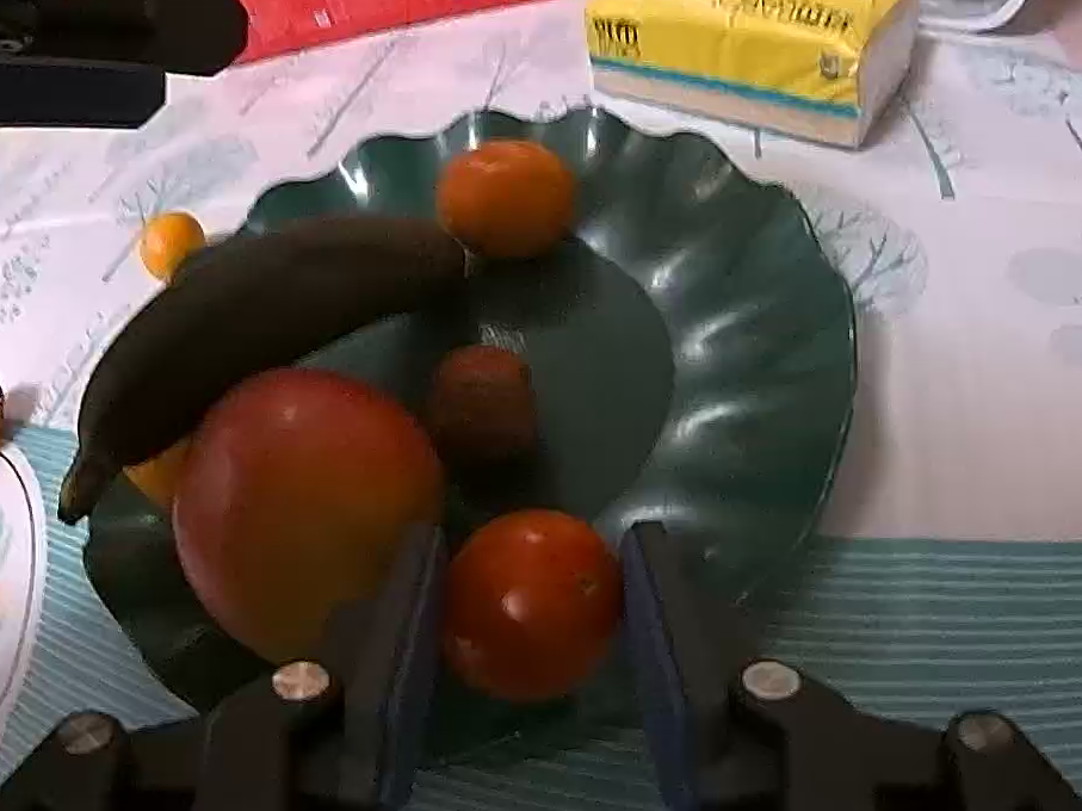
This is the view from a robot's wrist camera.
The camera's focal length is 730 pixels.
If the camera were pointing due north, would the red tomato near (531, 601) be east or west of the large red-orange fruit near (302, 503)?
east
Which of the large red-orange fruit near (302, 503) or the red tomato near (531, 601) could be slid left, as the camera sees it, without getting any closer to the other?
the large red-orange fruit
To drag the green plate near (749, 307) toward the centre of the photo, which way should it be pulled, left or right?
left
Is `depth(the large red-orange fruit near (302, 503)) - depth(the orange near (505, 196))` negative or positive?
negative
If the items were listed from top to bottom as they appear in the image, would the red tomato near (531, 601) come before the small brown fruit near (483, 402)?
no
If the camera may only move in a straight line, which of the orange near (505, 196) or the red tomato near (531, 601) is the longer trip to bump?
the orange
